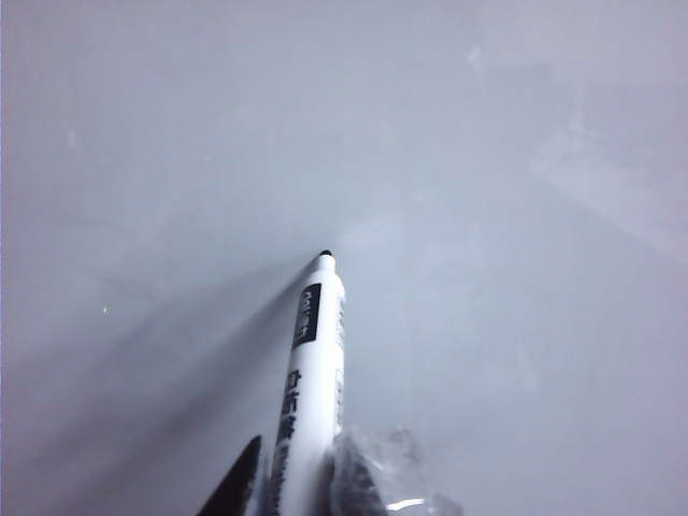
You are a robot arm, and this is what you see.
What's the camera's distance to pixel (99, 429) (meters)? 0.219 metres
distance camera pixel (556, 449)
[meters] 0.211 metres
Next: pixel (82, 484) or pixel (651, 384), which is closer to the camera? pixel (651, 384)
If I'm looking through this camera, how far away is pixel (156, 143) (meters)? 0.184 metres
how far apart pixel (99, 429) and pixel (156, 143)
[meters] 0.131 metres
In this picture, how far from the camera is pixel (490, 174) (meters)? 0.176 metres
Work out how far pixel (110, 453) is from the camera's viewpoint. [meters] 0.222 metres
